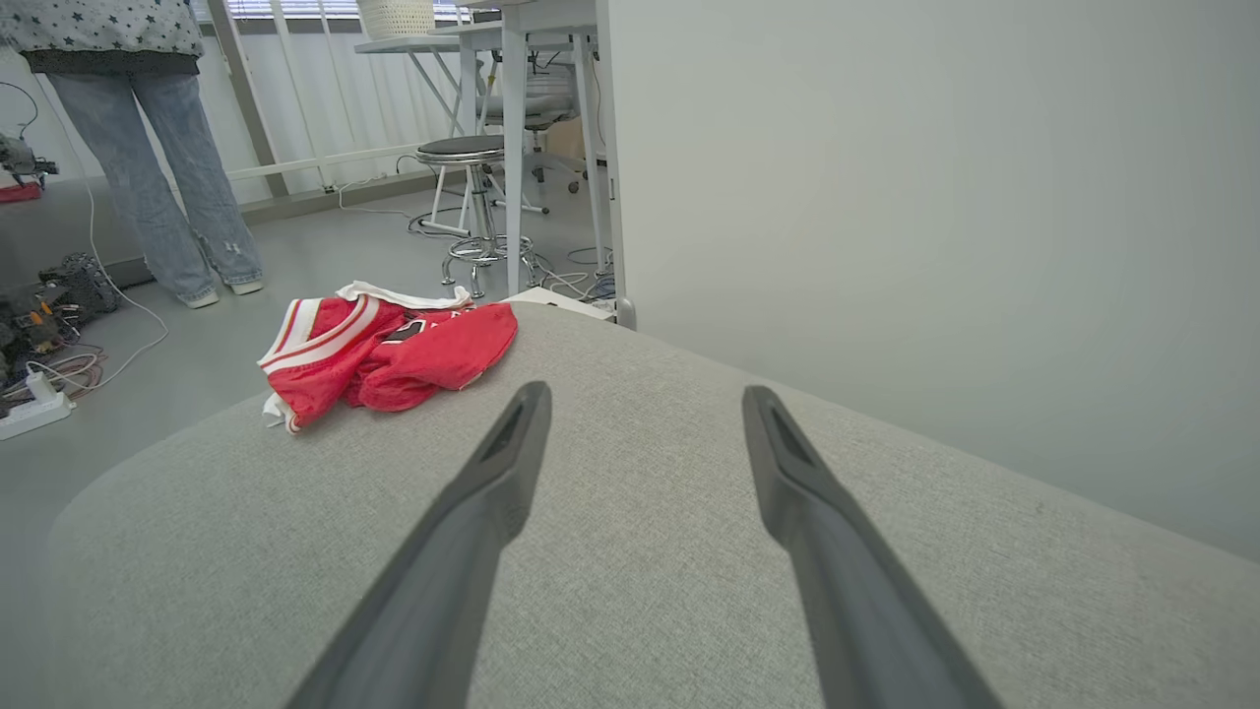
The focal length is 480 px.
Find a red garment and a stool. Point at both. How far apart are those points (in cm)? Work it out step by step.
Red garment: at (365, 351), depth ≈ 43.1 cm
Stool: at (470, 151), depth ≈ 140.8 cm
Difference across the image ≈ 62.9 cm
Depth difference = 140.8 − 43.1 = 97.7 cm
Straight-line distance = √(difference across the image² + depth difference²) = √(62.9² + 97.7²) = 116.2 cm
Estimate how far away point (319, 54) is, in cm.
251.6
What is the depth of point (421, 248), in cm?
207.7
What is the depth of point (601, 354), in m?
0.501
